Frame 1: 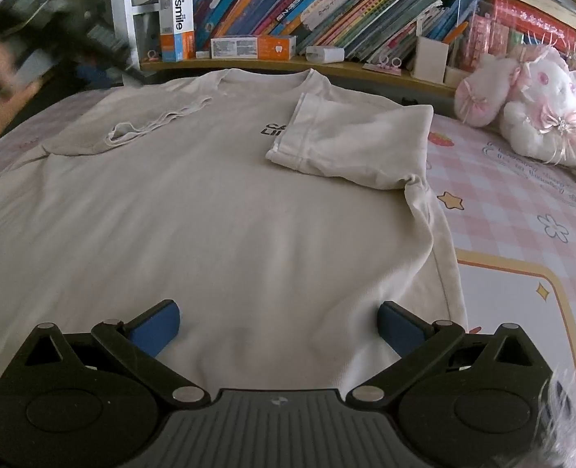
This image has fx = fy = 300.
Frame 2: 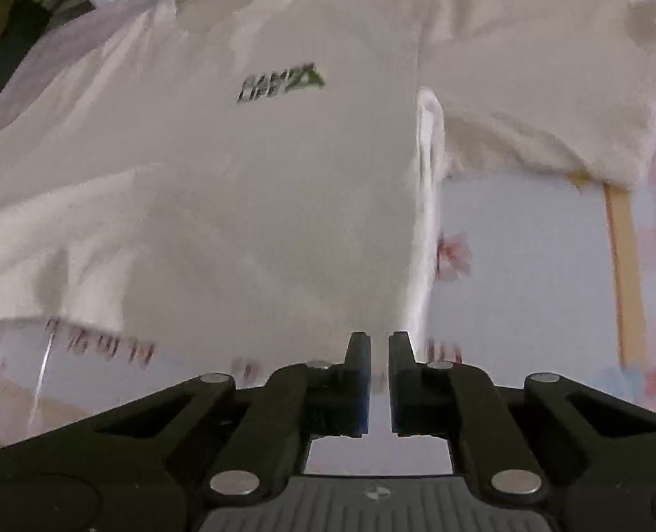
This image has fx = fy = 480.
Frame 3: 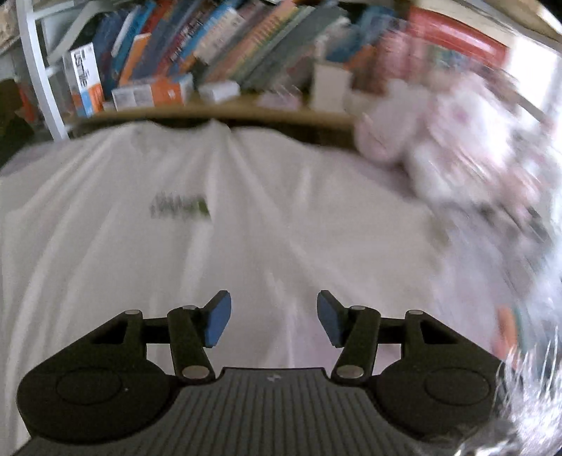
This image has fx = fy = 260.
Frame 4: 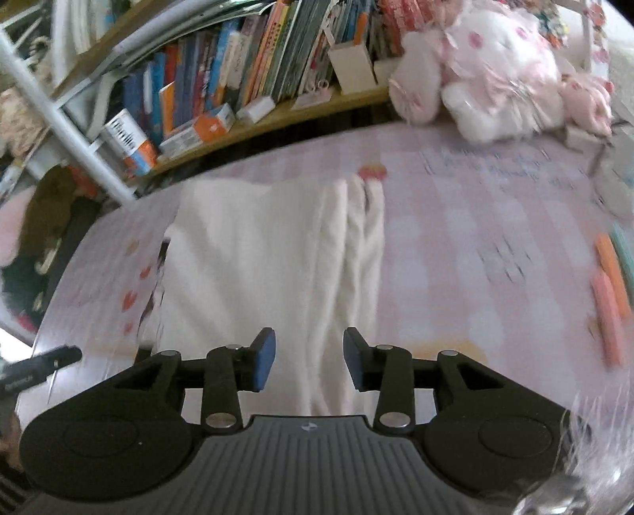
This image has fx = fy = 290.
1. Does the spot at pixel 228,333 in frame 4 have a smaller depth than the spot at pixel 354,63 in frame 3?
yes
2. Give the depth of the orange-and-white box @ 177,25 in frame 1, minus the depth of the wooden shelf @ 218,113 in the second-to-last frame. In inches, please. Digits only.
2.3
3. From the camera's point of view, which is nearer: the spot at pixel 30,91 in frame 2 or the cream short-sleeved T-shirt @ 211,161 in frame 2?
cream short-sleeved T-shirt @ 211,161 in frame 2
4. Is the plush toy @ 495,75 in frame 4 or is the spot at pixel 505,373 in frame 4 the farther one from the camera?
plush toy @ 495,75 in frame 4
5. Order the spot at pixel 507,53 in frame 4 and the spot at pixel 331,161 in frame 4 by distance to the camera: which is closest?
spot at pixel 507,53 in frame 4
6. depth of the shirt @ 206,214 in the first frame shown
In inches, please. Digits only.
8.3
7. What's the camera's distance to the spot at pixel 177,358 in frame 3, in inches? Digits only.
2.4
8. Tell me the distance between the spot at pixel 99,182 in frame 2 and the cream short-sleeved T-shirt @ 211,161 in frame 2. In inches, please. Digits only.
5.0
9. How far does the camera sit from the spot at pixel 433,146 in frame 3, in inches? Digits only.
10.3
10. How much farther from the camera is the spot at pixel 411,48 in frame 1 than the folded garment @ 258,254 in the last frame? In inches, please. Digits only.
5.3
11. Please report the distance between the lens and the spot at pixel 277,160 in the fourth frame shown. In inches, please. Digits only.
16.1
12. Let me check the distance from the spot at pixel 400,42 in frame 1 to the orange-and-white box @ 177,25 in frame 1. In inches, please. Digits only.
15.4
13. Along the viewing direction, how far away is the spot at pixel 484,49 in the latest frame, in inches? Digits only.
7.9
